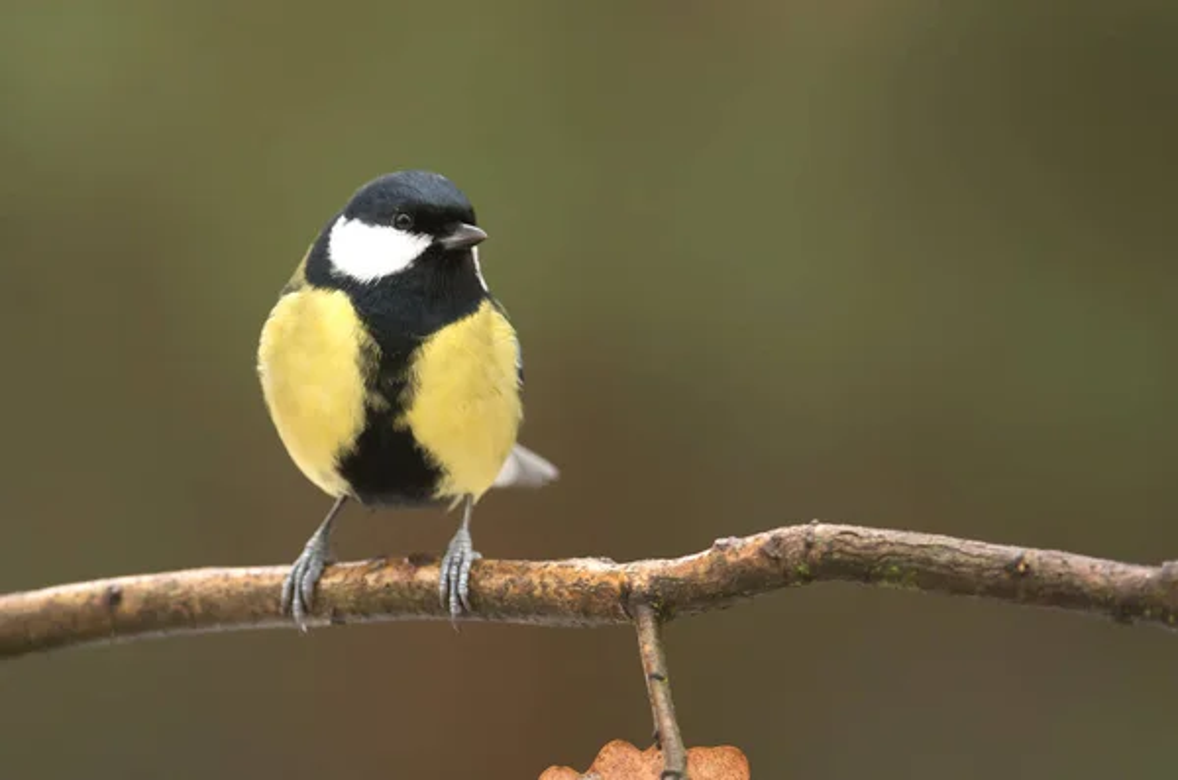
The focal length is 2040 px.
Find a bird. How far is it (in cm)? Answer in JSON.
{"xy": [395, 372], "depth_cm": 39.0}
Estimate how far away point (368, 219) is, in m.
0.40
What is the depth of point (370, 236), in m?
0.40
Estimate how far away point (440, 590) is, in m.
0.38
